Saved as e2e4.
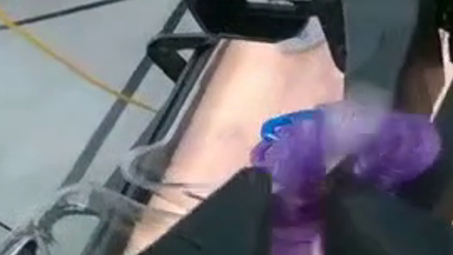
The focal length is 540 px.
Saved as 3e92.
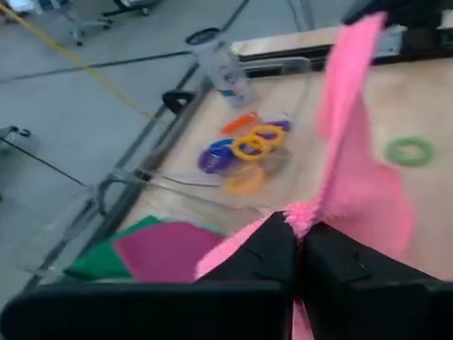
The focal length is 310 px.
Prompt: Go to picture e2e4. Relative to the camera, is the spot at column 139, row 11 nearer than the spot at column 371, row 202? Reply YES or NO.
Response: NO

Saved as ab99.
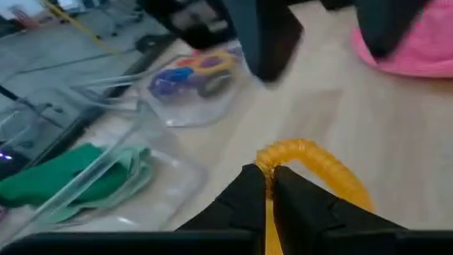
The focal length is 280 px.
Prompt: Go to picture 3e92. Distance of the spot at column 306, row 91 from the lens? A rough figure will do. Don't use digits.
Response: Five hundred sixty-two millimetres

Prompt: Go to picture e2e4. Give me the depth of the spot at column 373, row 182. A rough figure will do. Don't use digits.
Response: One hundred millimetres

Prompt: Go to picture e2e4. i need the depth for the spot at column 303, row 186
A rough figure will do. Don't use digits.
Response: Ninety-eight millimetres

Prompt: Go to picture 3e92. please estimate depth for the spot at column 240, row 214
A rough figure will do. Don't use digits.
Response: Four hundred forty-six millimetres

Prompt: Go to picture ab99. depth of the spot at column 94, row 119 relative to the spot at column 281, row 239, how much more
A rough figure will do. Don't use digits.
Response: Three hundred ninety millimetres

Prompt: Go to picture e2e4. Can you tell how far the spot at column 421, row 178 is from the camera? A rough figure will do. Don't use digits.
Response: One hundred eight millimetres

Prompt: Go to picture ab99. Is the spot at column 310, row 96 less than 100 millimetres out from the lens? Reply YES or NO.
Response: NO

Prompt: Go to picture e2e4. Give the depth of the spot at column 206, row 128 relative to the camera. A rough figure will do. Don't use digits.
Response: Five hundred twenty millimetres

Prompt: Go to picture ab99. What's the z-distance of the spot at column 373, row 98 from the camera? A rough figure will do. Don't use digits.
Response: Two hundred fifty-seven millimetres

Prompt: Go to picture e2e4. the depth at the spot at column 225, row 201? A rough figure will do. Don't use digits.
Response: Eighty-five millimetres

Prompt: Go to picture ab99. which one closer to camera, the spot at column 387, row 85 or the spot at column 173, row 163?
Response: The spot at column 387, row 85

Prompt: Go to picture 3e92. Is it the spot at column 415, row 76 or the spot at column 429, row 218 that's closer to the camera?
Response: The spot at column 429, row 218

